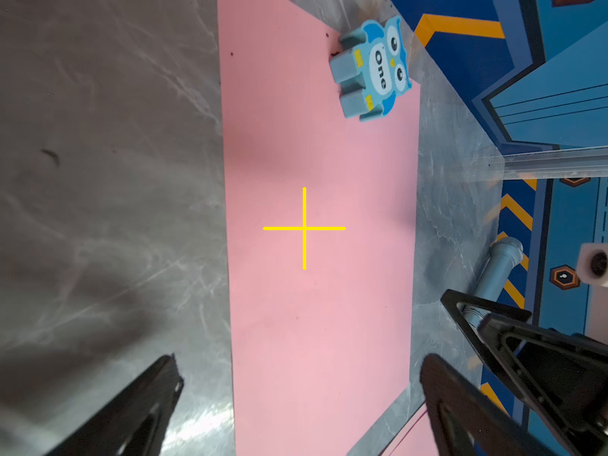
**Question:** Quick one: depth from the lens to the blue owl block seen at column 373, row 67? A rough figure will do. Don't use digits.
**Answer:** Sixteen centimetres

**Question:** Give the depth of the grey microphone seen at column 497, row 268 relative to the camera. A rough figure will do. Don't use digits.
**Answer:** Forty-five centimetres

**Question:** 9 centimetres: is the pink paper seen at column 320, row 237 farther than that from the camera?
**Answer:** Yep

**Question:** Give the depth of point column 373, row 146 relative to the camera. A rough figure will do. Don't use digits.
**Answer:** Twenty centimetres

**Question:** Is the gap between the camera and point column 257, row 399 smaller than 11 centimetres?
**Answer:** Nope

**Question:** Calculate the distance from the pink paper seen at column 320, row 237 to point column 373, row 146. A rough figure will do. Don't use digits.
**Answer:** Nine centimetres

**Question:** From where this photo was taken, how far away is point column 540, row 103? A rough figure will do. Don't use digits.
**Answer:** Thirty-six centimetres

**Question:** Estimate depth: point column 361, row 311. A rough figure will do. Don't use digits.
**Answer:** Twenty-one centimetres

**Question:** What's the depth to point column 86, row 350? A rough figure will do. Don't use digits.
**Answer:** Nine centimetres

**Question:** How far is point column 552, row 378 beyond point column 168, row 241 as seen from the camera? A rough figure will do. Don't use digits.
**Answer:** Six centimetres

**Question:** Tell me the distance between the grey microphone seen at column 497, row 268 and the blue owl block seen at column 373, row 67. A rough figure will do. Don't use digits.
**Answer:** Forty-four centimetres

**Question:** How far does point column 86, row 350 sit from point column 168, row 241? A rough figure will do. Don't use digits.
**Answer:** Four centimetres

